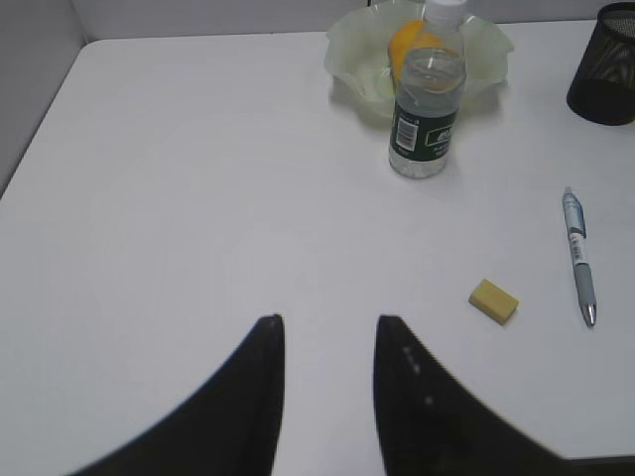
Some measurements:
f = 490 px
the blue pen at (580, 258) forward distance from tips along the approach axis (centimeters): 27.5
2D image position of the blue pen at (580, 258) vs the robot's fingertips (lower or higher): higher
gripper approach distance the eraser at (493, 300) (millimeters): 239
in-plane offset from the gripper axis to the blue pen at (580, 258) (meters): 0.215 to the right, 0.101 down
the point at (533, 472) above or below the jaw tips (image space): below
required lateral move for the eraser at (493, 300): right
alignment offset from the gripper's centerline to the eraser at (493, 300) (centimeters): 13.4 to the right, 12.1 down
